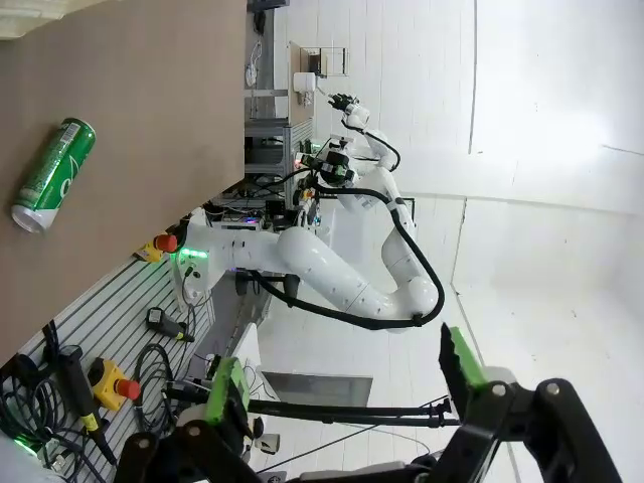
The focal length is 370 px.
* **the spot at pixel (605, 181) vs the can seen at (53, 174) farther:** the spot at pixel (605, 181)
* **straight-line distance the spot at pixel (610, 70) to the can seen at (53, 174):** 5.58 meters
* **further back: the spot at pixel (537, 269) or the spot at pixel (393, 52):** the spot at pixel (537, 269)
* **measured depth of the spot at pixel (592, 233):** 4.32 meters
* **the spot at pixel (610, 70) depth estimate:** 3.31 meters
